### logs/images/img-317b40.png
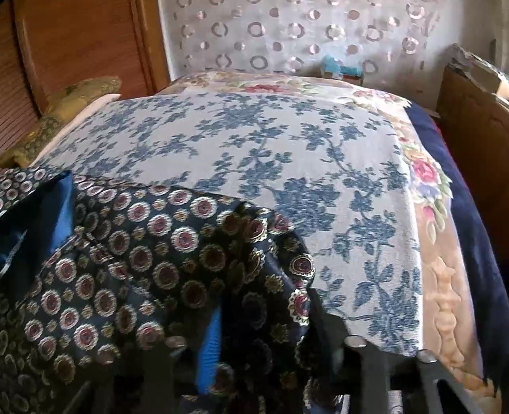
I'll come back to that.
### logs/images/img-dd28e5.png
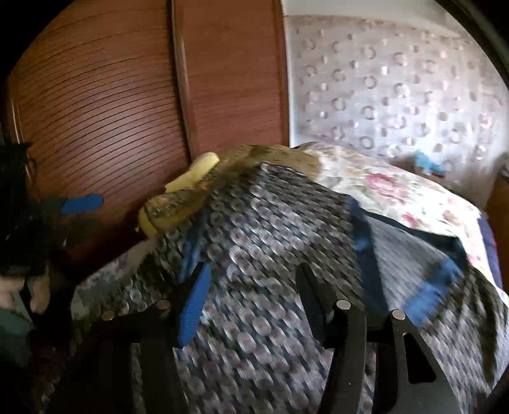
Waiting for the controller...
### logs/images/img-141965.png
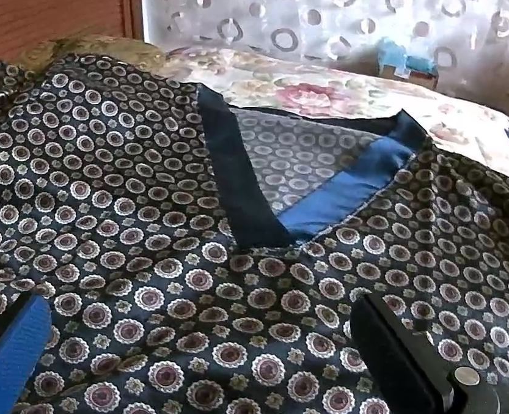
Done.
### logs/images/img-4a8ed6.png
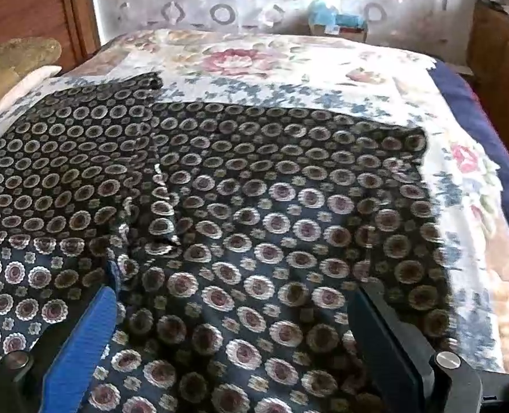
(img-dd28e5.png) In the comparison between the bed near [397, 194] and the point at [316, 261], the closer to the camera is the point at [316, 261].
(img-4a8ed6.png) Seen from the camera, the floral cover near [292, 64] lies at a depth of 110.9 cm.
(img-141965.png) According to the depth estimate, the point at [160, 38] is 218.8 cm from the camera.
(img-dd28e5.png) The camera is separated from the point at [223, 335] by 17.1 cm.
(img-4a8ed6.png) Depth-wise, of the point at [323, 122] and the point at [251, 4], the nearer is the point at [323, 122].
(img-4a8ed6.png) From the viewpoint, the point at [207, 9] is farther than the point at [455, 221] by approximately 165.8 cm.
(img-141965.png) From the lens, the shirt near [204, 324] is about 19.0 cm away.
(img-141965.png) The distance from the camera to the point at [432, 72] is 168.8 cm.
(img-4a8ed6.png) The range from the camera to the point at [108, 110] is 33.0 cm.
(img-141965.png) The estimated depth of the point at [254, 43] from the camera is 203.8 cm.
